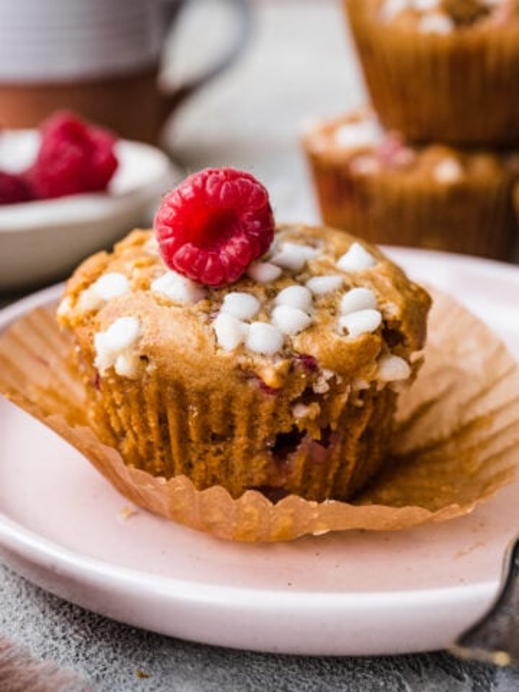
Q1. Along whichever side is longest, how long is the muffin top near (251, 312) (meters)? Leave out the unit.
A1. 0.068

Q2. Give me the depth of the muffin top near (251, 312). I need it in meters. Leave out the unit.
A2. 0.315

Q3. What's the grasp width for the fresh raspberry near (215, 225) (meters)? Leave out the unit.
A3. 0.023

Q4. Please give distance of the muffin top near (251, 312) from the fresh raspberry near (215, 225). I need it in meters. Leave out the unit.
A4. 0.017

